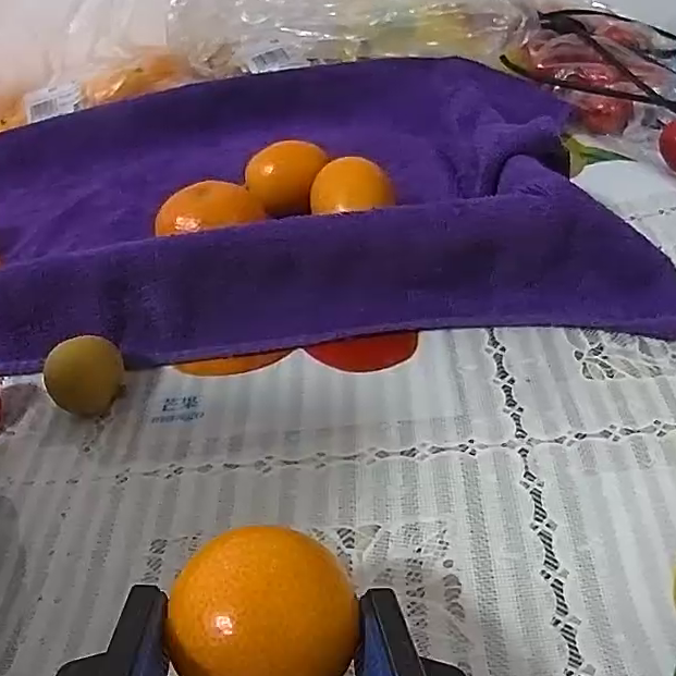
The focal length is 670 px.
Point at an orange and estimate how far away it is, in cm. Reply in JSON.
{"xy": [261, 622], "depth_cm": 10.2}
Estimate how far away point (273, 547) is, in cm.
11.1
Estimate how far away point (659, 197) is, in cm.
24.0
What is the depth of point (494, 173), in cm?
22.0
